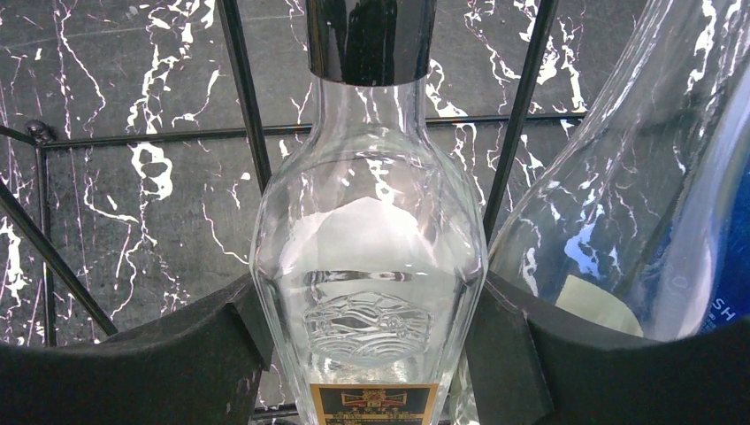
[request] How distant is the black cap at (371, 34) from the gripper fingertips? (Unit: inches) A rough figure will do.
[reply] 4 in.
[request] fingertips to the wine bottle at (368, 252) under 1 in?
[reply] Nope.
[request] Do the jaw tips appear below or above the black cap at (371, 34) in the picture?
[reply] Below.
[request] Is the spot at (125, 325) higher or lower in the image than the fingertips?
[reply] Lower.
